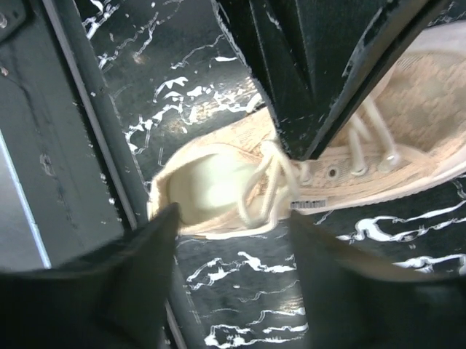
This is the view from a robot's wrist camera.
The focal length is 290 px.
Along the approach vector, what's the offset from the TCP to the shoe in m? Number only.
0.051

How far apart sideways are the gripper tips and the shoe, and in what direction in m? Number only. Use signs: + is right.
-0.001

